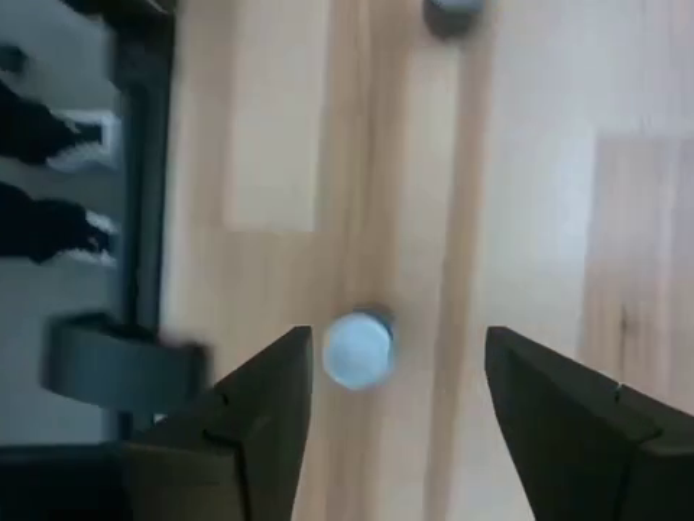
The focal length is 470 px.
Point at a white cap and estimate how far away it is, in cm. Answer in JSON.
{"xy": [356, 349], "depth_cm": 11.8}
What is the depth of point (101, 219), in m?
0.17
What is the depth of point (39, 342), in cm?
17.8
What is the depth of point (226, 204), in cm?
16.4
